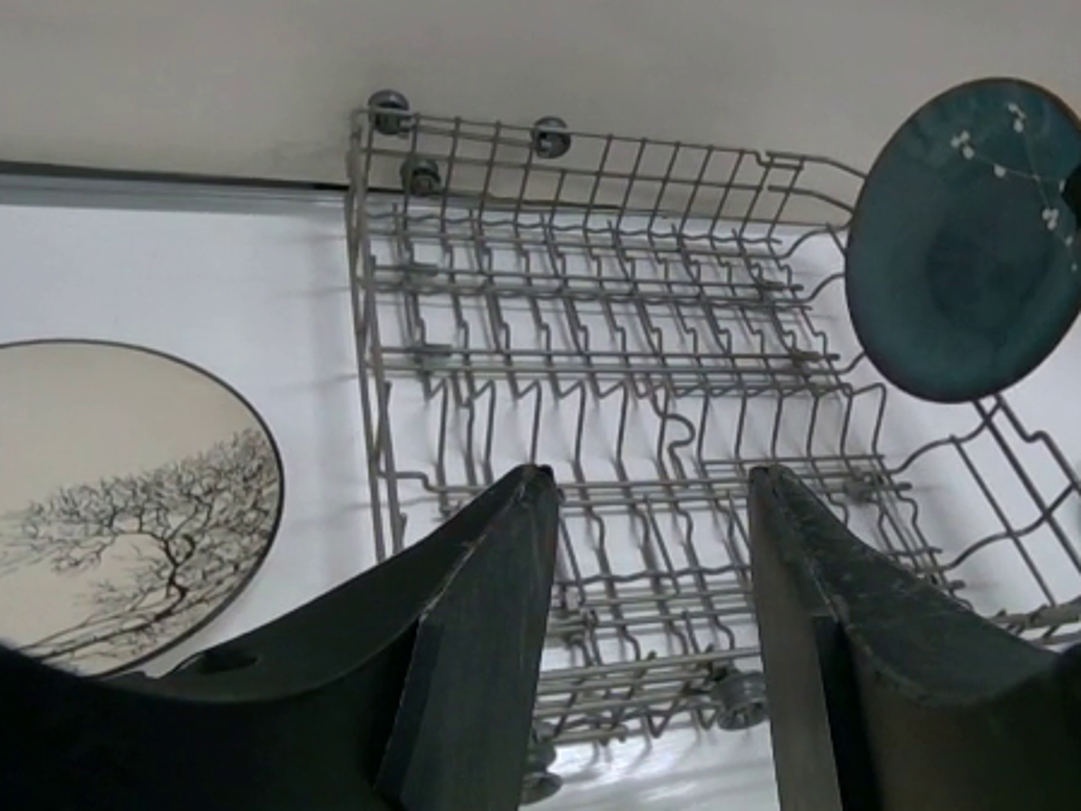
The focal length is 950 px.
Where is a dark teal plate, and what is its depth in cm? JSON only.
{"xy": [973, 268], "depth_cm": 58.7}
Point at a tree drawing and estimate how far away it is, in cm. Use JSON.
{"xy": [160, 542], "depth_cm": 46.9}
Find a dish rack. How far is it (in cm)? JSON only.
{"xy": [610, 309], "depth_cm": 72.0}
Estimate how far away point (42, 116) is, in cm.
61.3
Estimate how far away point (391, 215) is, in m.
0.714
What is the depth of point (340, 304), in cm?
63.5
